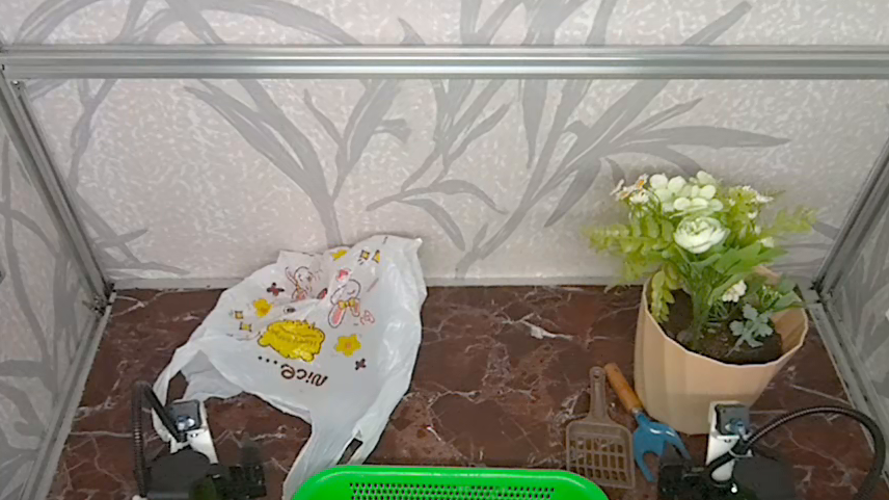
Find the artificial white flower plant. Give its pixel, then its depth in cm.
(702, 245), 86.0 cm
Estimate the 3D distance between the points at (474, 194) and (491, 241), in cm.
9.7
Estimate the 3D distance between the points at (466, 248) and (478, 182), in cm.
12.8
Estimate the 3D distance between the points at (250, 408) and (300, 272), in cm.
23.5
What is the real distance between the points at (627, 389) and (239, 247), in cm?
63.7
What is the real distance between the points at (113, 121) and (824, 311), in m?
1.12
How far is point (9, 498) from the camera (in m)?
1.03
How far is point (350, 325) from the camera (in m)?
1.11
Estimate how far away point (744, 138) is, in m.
1.07
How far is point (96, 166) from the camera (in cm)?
109.5
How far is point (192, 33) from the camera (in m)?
0.95
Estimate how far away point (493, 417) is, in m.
1.07
